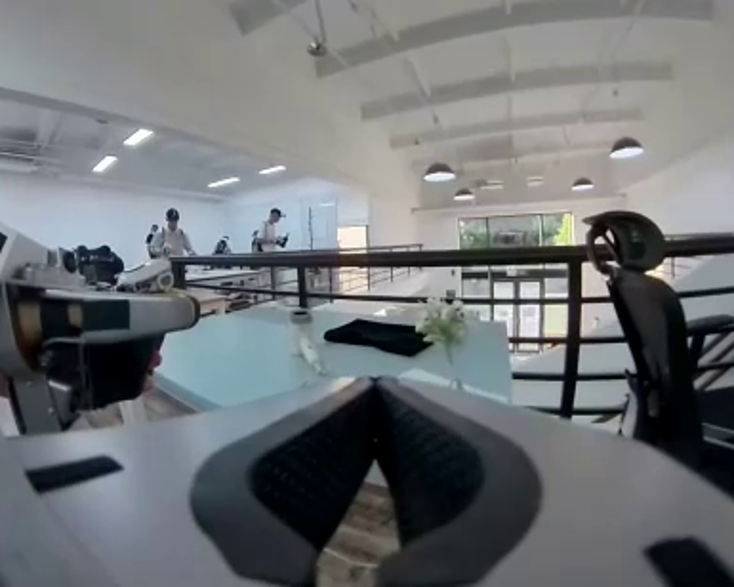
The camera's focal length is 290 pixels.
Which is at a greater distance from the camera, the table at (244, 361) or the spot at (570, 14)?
It would be the spot at (570, 14).
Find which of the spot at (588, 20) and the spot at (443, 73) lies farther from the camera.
Probably the spot at (443, 73).
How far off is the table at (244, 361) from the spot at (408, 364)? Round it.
Roughly 44 centimeters in a straight line.
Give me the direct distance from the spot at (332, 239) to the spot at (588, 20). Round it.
They're about 532 centimeters apart.
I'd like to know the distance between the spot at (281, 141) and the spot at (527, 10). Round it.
About 353 centimeters, straight-line.
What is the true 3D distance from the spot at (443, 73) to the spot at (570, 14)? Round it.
approx 209 centimeters
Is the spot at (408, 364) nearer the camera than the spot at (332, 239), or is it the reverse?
Looks like the spot at (408, 364).
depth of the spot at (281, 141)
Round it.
336 centimeters or so.
